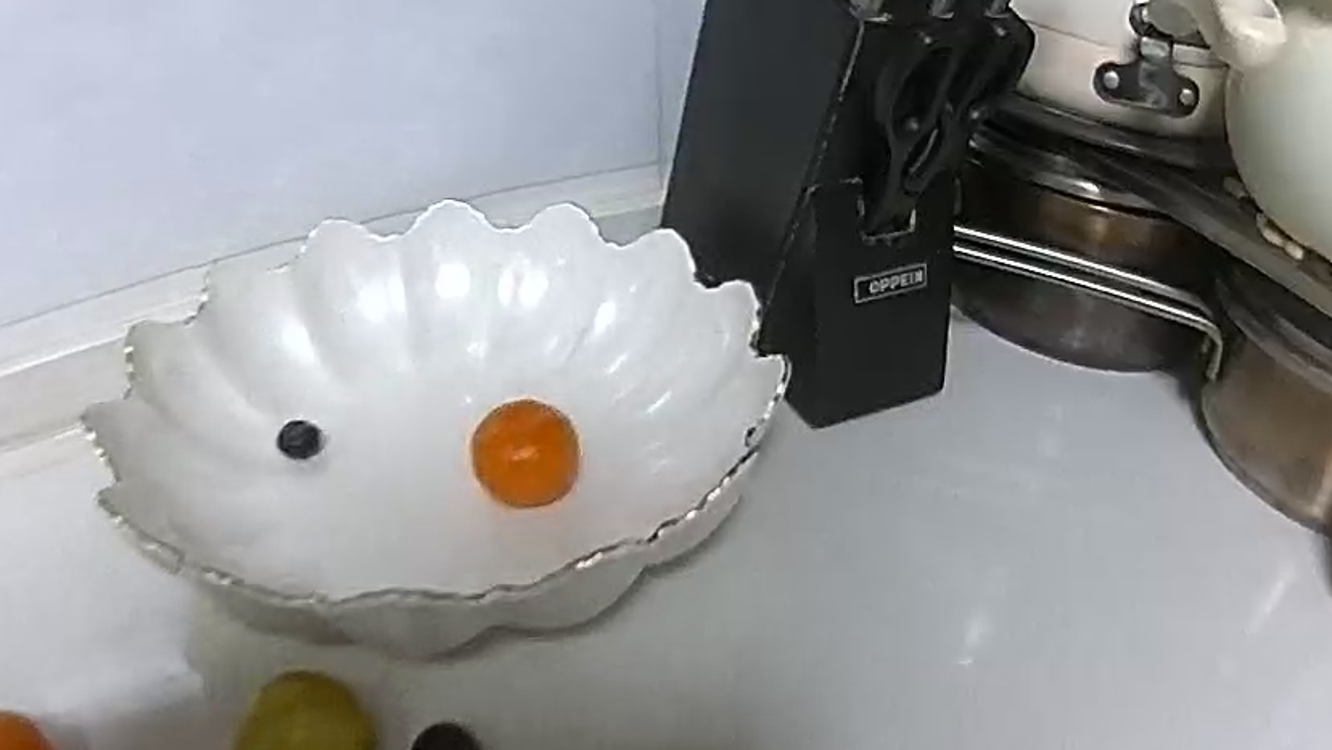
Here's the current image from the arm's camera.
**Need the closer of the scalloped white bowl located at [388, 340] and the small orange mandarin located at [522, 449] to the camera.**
The small orange mandarin

